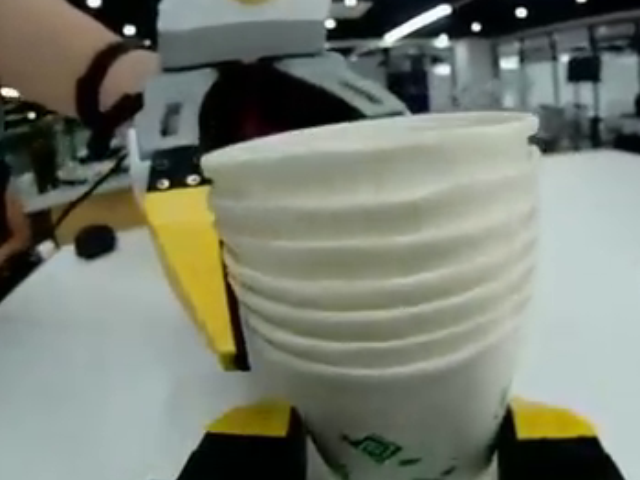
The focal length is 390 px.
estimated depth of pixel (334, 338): 0.067 m
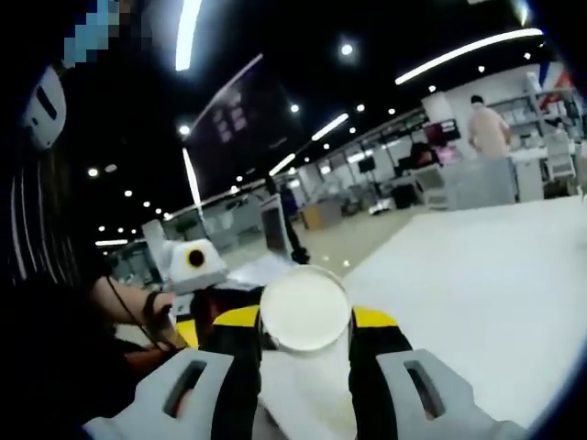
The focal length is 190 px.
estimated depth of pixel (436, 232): 0.758 m
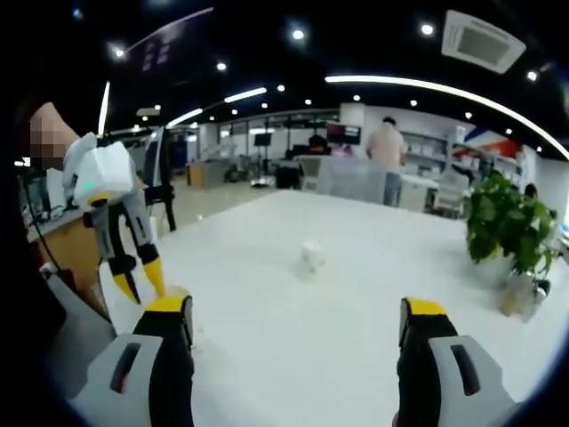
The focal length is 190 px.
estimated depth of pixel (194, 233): 0.624 m
